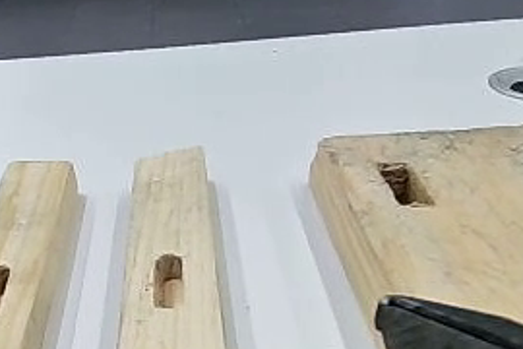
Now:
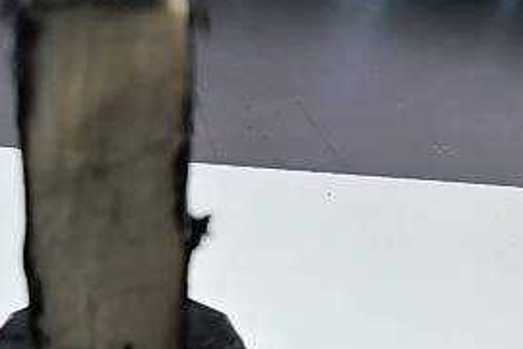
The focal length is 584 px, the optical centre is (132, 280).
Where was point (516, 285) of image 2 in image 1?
[416, 85]
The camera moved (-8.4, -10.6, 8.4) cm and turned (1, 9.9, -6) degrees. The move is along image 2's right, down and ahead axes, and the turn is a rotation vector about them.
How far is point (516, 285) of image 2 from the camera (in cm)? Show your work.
In image 1: (416, 85)
Lens distortion: small
Without the rotation = (416, 85) rotated by (-1, -9.9, 6) degrees = (315, 132)
Shift in x = 315 - 516 = -201 px
Pixels from centre = 315 - 132 = 183 px
Depth = (focal length * move right - pixels from centre * move ahead) / shift = (584 * (-8.4) - 183 * 8.4) / (-201) = (-4905.6 - 1537.2) / (-201) = -6442.8 / (-201) = 32.1 cm
